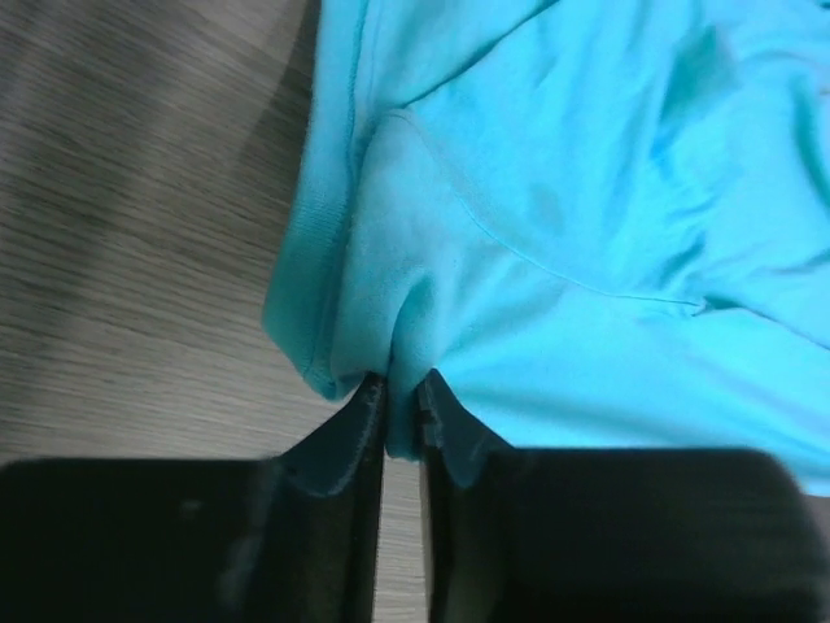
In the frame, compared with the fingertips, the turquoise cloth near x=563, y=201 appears higher.
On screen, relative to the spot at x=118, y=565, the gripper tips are higher.
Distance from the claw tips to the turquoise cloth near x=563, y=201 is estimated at 124 mm.
